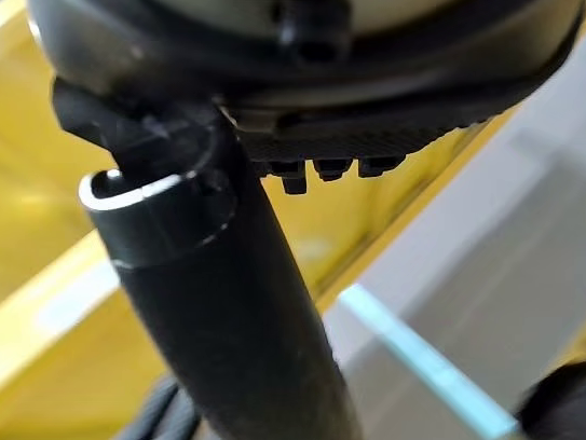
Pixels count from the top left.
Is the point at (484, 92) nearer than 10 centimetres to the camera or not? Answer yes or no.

Yes.

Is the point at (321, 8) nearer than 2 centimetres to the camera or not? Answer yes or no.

No.

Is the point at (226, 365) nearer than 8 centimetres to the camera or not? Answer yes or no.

Yes.

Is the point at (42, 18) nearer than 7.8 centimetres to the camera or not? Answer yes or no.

Yes.

